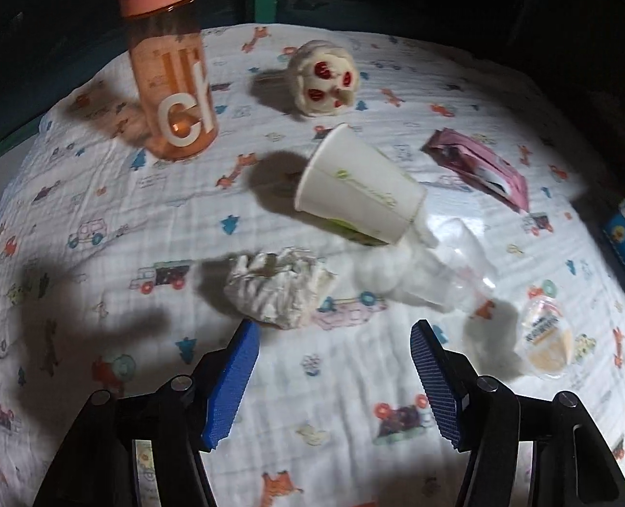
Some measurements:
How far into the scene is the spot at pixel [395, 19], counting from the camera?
Estimated at 408 mm.
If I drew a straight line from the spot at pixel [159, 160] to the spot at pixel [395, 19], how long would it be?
About 476 mm, straight-line.
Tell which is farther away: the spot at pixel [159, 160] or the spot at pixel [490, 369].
I'd go with the spot at pixel [159, 160].
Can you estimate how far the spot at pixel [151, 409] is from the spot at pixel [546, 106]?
Around 748 mm, point to point.
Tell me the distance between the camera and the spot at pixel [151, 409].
Roughly 67 mm.
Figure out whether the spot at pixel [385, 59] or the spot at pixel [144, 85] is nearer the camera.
That would be the spot at pixel [144, 85].
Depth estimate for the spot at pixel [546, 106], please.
Depth: 430 mm.
